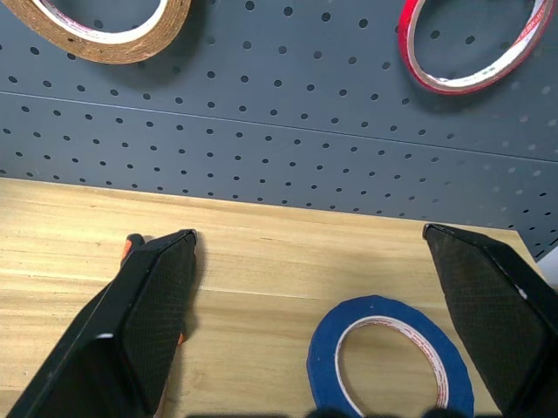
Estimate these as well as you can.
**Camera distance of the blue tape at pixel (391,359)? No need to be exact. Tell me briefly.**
Depth: 10 inches.

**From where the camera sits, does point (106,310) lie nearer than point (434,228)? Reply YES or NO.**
YES

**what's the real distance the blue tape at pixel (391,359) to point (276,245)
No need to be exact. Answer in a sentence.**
That's roughly 5 inches.

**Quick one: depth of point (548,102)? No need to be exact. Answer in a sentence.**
It's roughly 10 inches from the lens.

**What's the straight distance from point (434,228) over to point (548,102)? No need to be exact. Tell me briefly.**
Just about 9 inches.

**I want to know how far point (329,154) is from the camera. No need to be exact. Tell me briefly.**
11 inches from the camera.

